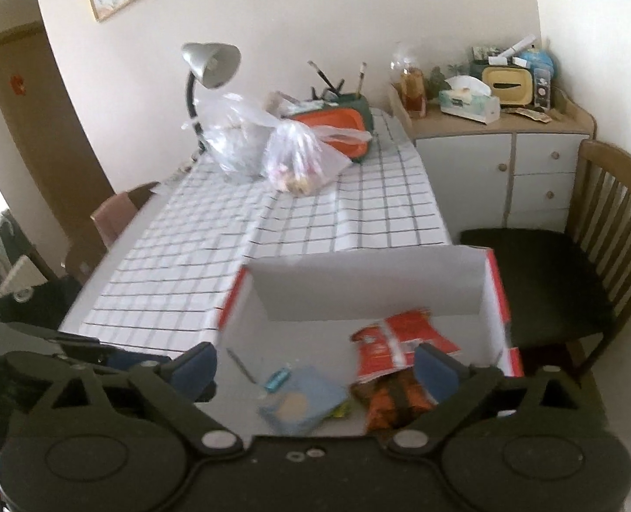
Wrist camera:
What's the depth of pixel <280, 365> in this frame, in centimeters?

37.6 cm

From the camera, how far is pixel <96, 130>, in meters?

1.090 m

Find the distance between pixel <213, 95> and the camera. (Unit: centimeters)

101.6 cm

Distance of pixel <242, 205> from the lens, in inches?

27.9 in

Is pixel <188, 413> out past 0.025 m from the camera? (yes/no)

yes

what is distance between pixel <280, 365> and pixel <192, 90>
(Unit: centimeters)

87.6 cm

